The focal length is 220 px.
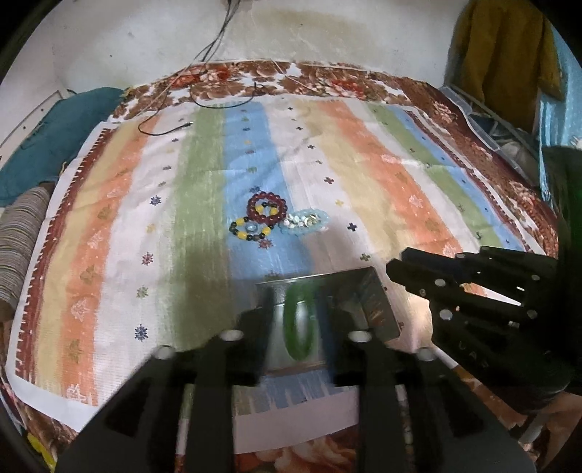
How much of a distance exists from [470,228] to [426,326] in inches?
11.87

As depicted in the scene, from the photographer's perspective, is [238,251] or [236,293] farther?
[238,251]

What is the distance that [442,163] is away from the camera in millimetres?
558

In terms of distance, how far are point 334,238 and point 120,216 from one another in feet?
1.263

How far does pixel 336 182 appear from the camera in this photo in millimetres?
419

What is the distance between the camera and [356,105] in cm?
69.0

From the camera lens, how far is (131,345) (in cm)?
20.5

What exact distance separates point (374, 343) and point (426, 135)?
860mm

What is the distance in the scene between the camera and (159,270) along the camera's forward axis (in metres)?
0.276

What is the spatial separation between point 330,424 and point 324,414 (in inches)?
0.52

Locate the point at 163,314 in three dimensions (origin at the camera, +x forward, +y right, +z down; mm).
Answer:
(240, -169, 95)

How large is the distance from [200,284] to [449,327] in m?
0.278

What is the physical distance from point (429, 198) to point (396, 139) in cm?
26.0

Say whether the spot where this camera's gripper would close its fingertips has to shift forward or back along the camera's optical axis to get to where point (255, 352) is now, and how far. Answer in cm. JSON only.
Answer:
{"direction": "back", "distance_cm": 5.3}

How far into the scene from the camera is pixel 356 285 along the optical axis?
0.270m

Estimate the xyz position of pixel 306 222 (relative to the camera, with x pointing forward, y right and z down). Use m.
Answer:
(0.358, 0.019, -0.028)

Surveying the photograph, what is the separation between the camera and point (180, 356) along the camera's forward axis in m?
0.070

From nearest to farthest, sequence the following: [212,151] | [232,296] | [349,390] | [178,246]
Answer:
[349,390]
[232,296]
[178,246]
[212,151]

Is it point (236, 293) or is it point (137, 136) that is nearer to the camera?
point (236, 293)

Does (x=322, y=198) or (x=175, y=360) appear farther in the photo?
(x=322, y=198)

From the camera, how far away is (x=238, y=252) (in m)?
0.314

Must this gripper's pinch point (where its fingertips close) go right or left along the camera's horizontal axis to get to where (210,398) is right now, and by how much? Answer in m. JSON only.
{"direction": "left", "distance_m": 0.024}

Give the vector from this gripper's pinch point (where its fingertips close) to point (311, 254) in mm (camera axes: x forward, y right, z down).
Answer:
(197, 25, -14)

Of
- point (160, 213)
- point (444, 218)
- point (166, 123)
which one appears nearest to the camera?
point (160, 213)

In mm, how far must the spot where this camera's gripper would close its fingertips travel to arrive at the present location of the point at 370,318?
157

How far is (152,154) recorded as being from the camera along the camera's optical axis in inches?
17.12

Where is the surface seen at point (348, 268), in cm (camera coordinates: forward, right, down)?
(31.8, 7.8, 4.2)
